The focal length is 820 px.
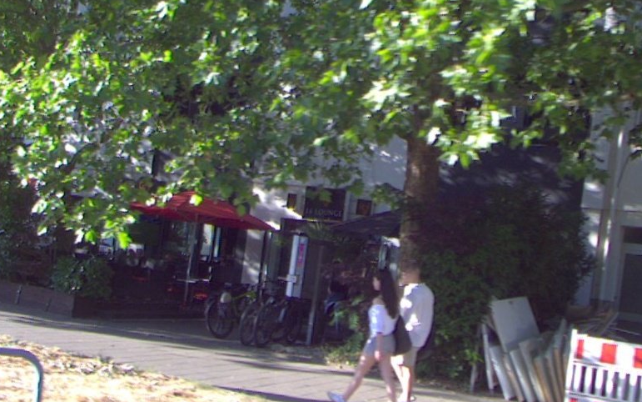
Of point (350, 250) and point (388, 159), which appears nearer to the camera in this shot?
point (350, 250)

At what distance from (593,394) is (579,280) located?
11.4 ft

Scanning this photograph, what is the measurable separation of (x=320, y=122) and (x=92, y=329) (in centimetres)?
814

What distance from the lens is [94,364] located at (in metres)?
9.18

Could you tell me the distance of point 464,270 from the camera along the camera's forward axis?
1151 centimetres

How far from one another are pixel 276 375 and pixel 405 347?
277cm

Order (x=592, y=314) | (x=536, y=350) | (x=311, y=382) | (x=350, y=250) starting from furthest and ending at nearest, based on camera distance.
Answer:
(x=350, y=250)
(x=592, y=314)
(x=536, y=350)
(x=311, y=382)

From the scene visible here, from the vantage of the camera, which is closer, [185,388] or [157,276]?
[185,388]

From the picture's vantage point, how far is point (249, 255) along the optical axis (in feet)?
70.2

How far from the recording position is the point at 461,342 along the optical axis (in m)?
11.8

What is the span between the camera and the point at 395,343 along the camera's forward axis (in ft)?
29.6

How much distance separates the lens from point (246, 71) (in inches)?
410

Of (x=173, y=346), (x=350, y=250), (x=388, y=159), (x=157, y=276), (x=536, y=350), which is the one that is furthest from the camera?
(x=388, y=159)

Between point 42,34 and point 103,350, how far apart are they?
4343 mm

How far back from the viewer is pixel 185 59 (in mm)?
9698

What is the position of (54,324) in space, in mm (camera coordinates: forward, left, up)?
(14030, 4622, -2059)

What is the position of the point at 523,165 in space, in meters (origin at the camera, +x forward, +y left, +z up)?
(18.02, -4.37, 0.72)

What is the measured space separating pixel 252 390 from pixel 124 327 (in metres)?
6.15

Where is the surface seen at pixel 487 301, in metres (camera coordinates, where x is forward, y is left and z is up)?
(11.55, -2.34, -1.37)

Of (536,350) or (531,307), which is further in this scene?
(531,307)

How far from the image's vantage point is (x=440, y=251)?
11664mm

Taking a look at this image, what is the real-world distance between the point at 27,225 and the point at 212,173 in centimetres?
720

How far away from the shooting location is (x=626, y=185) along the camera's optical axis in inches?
665
